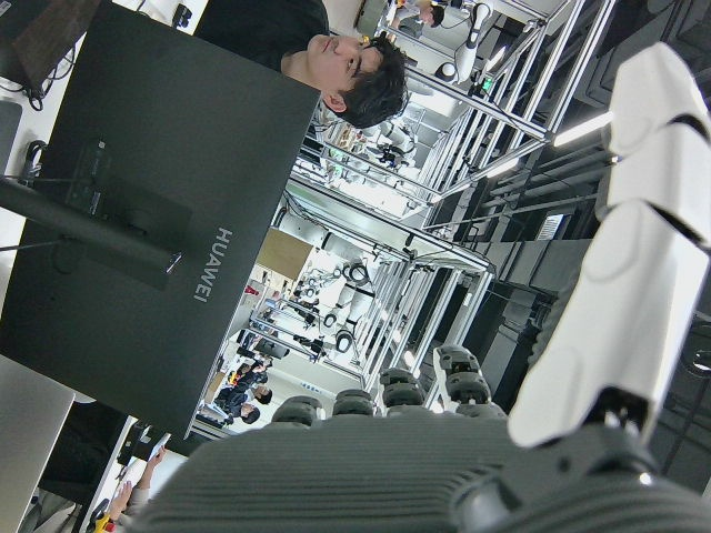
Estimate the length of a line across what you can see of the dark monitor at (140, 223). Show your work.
Actual size ≈ 52.2 cm
Endpoints: (76, 388), (211, 45)
Size in pixels = √((211 - 76)² + (388 - 45)²) = 369 px
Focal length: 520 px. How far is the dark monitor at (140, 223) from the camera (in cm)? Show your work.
Depth = focal length · actual size / size in pixels = 520 · 52.2 / 369 = 73.6 cm
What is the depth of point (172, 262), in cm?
62.8
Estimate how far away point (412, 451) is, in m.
0.098
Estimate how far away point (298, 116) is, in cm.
66.3
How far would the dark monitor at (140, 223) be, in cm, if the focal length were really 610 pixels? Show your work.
Depth = focal length · actual size / size in pixels = 610 · 52.2 / 369 = 86.3 cm
